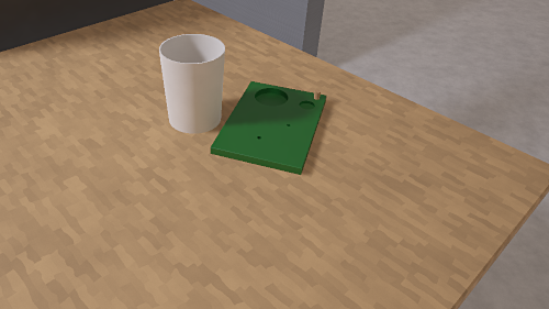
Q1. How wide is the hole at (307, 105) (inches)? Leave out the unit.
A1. 0.9

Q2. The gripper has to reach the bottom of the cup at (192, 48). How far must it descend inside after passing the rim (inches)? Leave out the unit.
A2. 4.0

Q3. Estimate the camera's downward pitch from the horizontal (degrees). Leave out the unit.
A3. 39

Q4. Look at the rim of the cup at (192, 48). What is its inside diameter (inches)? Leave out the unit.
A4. 3.1

